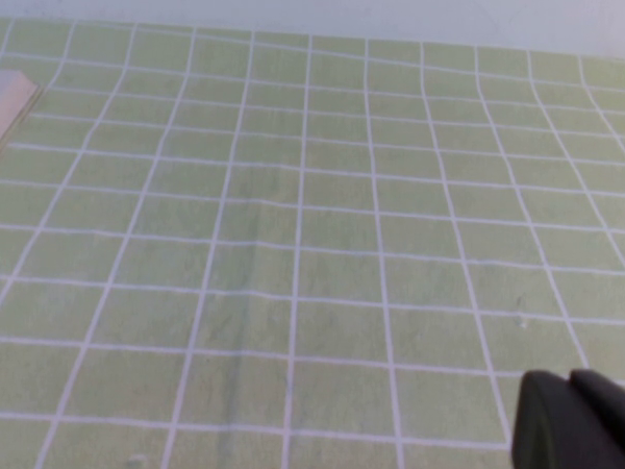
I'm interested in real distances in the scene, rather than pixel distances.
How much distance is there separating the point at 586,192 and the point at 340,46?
0.24m

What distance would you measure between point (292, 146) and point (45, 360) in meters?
0.22

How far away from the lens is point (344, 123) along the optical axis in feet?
1.53

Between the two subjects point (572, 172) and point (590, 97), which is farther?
point (590, 97)

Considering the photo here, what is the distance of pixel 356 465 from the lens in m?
0.26

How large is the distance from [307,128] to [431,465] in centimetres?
26.5

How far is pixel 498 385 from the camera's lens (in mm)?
298

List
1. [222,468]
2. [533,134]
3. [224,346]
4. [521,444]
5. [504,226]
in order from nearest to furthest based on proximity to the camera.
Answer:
[521,444], [222,468], [224,346], [504,226], [533,134]

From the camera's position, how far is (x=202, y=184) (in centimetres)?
39.6

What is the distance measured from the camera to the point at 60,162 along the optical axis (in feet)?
1.32

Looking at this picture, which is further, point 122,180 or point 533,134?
point 533,134

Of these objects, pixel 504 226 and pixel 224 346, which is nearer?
pixel 224 346

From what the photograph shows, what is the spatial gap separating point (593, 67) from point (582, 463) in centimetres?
55.4

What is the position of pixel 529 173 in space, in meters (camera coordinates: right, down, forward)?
(0.148, -0.042, 0.434)

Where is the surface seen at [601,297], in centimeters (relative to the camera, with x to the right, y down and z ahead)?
(15.8, 3.5, 34.8)

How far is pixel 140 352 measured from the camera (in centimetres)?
29.4

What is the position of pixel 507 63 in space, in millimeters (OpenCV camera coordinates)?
(168, -147, 550)

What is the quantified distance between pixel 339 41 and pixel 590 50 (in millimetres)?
225

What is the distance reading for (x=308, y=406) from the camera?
279 mm

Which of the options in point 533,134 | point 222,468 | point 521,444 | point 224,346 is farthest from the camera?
point 533,134

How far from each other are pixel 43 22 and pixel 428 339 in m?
0.42

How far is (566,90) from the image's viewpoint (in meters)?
0.53

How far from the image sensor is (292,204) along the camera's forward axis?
1.271 feet
